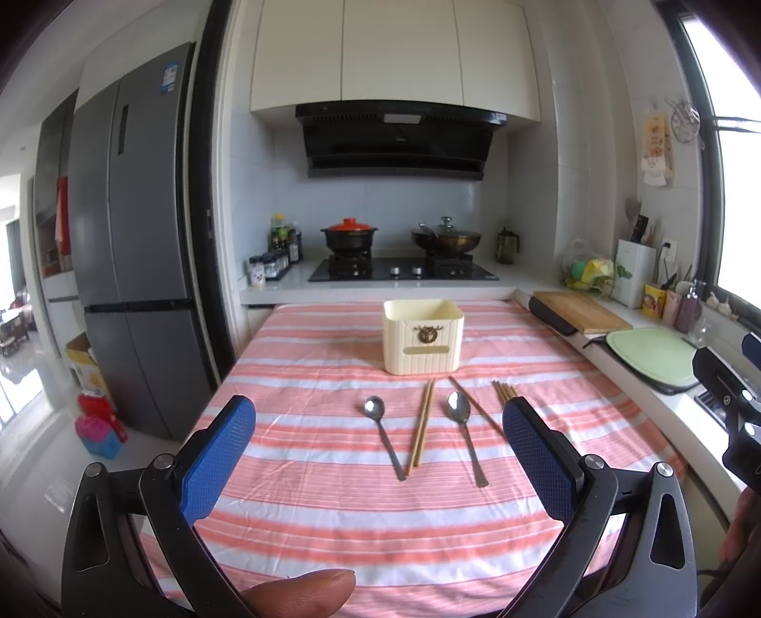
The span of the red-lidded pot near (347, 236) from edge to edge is 20.1 cm.
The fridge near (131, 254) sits 84.9 cm from the camera.
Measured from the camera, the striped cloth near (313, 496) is 32.6 cm away.
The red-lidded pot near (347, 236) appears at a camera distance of 117.5 cm.
